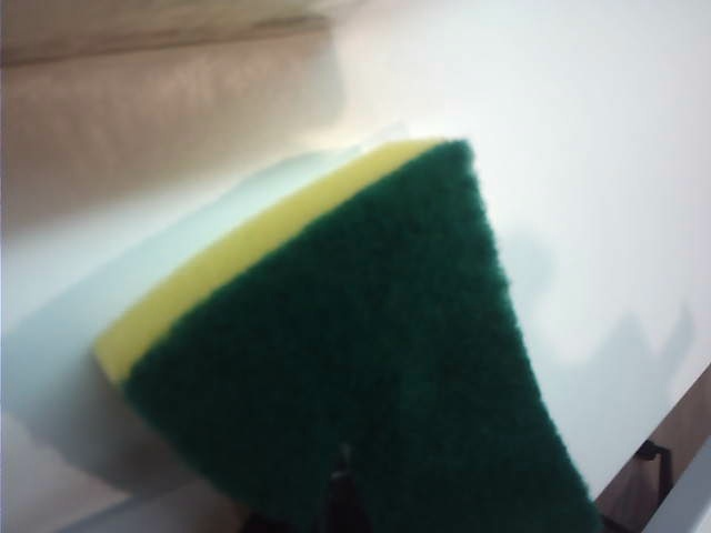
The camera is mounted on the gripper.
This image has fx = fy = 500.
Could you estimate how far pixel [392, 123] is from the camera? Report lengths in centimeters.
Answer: 11.9 centimeters
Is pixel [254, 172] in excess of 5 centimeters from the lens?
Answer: yes
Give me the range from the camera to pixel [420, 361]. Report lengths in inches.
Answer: 3.6 inches
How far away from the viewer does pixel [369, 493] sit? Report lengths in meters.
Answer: 0.090 meters
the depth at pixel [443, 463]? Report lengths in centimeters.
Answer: 9.7 centimeters
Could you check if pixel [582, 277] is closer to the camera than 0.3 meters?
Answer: yes
